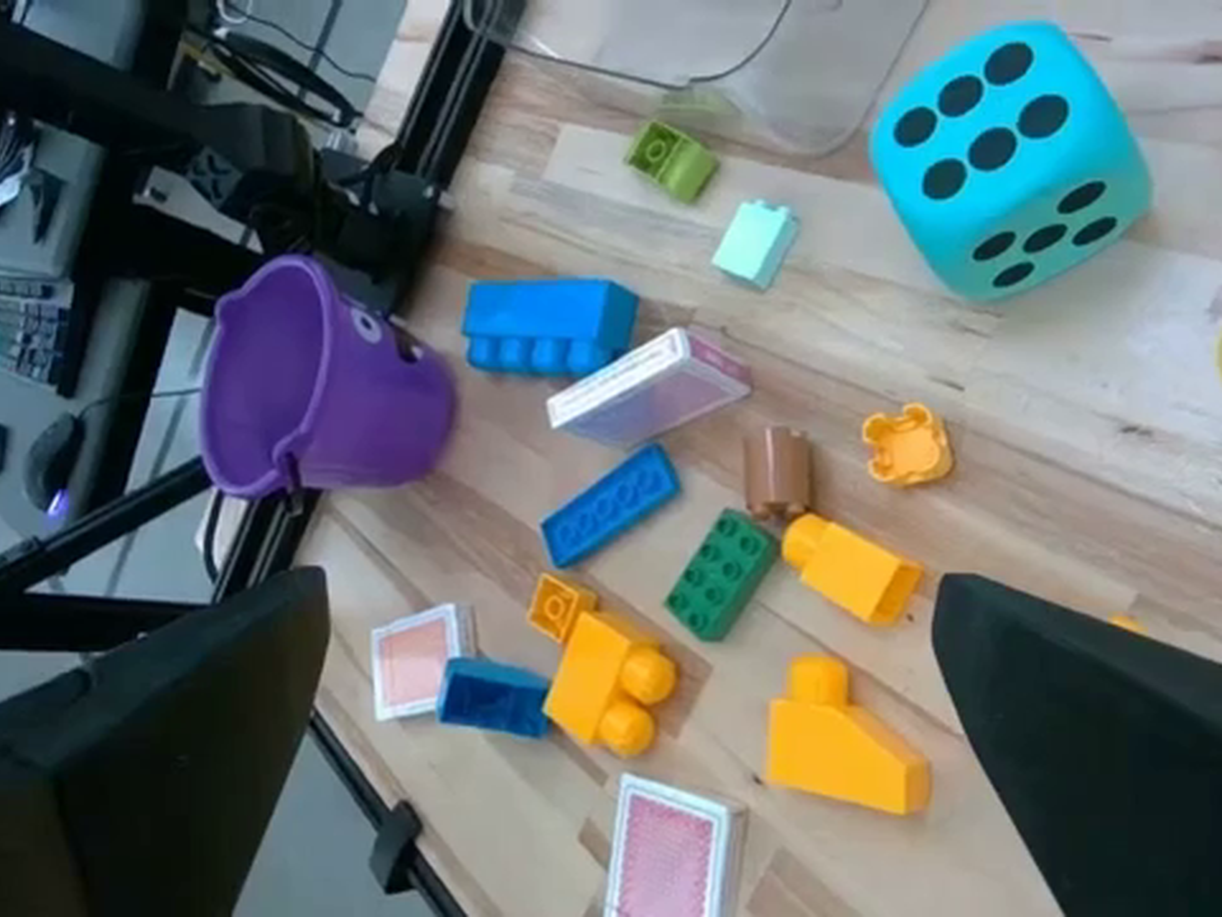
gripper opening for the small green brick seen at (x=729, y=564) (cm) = 3.5
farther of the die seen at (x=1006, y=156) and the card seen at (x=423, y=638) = card
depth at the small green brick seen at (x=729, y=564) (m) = 0.424
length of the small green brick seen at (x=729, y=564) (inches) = 2.5
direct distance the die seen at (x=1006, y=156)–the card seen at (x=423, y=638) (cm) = 44.3
